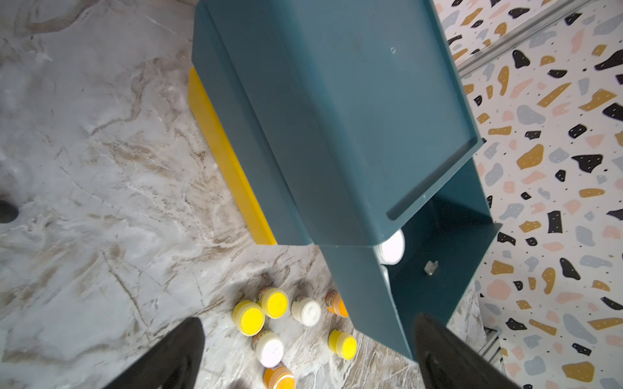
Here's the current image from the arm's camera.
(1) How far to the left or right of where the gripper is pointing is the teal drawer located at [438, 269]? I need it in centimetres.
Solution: 12.6 cm to the right
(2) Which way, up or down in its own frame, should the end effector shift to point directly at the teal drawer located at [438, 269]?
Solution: Down
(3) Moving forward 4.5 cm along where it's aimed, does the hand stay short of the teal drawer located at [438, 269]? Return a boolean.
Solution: True
